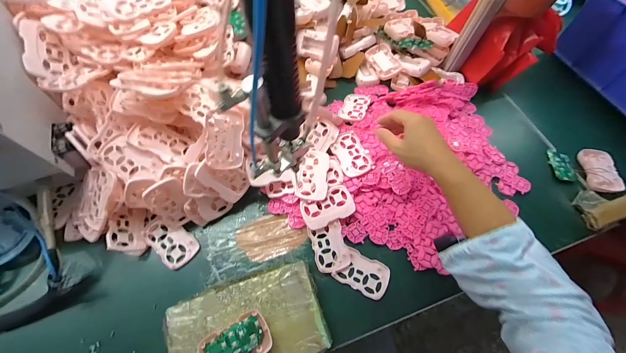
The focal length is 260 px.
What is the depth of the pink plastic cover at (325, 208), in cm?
44.2
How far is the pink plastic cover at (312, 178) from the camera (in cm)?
45.1
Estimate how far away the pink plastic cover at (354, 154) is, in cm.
48.0
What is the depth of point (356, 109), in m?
0.55
